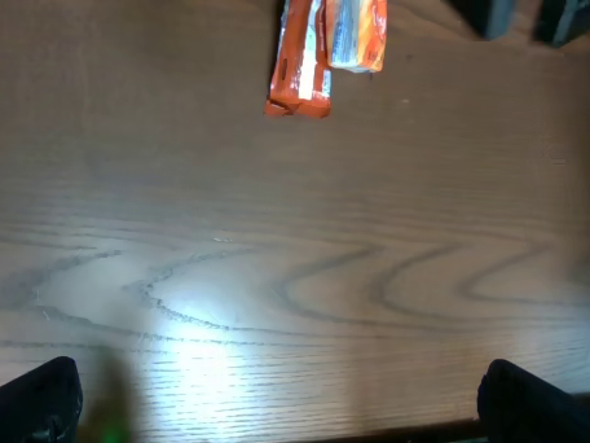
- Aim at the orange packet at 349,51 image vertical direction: up
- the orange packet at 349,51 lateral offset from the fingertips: 5.1 centimeters right
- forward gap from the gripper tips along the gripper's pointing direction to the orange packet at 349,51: 24.7 centimeters
